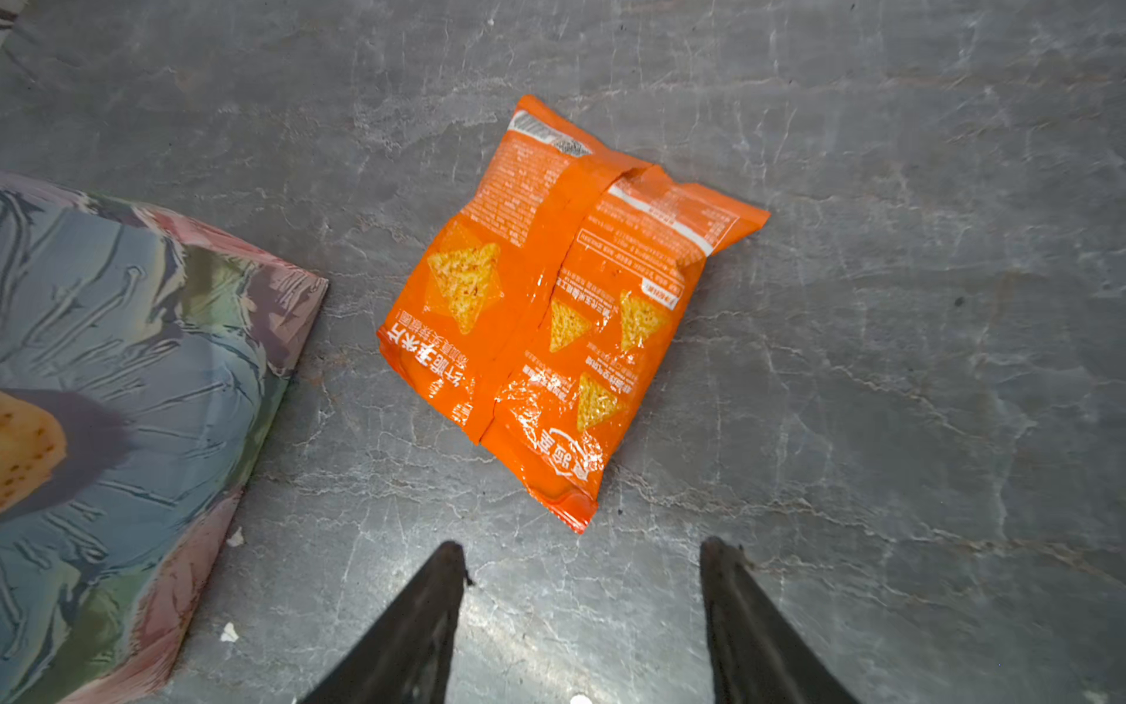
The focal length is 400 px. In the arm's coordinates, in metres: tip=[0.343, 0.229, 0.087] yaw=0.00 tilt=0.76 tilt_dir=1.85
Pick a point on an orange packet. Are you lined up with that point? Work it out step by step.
Orange packet: at (529, 328)
Where the gripper would land, going straight down: (620, 515)
Offset right in the picture ≈ -0.033 m
Offset up in the picture ≈ 0.072 m
Picture right, in the arm's axes = (cos(yaw), sin(yaw)) = (cos(0.00), sin(0.00)) = (1.000, 0.000)
Picture up, in the arm's axes = (-sin(yaw), cos(yaw)) = (0.000, 1.000)
Move = offset right × picture right + offset up × picture up = -0.033 × (1.000, 0.000) + 0.072 × (0.000, 1.000) = (-0.033, 0.072) m
Target = tip + move = (0.343, 0.229) + (-0.033, 0.072) = (0.310, 0.301) m
Length of the move = √((-0.033)² + 0.072²) = 0.079 m
Lined up (within 0.02 m)? 0.079 ≥ 0.02, so no
